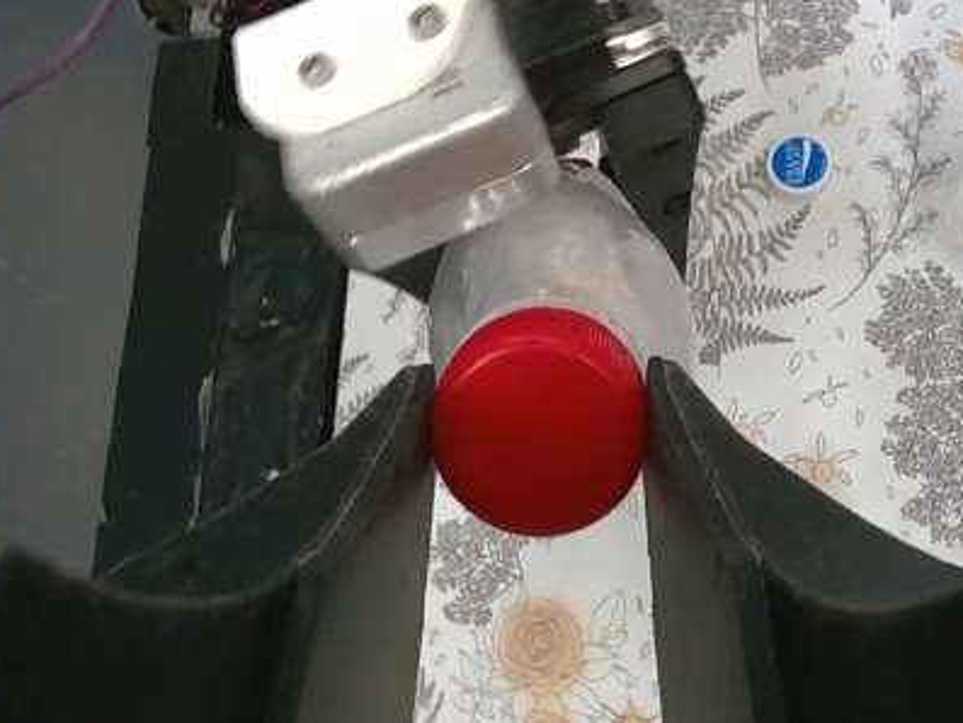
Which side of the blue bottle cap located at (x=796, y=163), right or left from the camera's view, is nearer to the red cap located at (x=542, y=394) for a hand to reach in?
left
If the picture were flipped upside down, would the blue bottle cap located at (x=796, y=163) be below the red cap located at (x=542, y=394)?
yes
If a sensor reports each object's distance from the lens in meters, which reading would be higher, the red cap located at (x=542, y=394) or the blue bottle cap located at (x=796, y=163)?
the blue bottle cap
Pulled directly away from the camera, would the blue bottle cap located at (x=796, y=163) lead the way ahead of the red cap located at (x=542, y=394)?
yes
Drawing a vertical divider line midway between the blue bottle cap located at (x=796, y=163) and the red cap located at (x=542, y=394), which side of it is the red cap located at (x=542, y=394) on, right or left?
left
